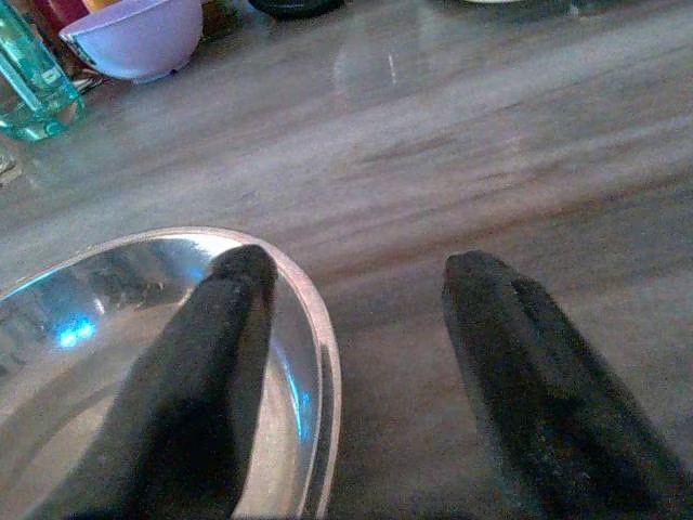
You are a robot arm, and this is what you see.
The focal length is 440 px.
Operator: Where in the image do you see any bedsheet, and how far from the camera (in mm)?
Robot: I don't see any bedsheet in this image.
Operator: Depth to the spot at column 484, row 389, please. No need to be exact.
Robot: It's about 75 mm away.
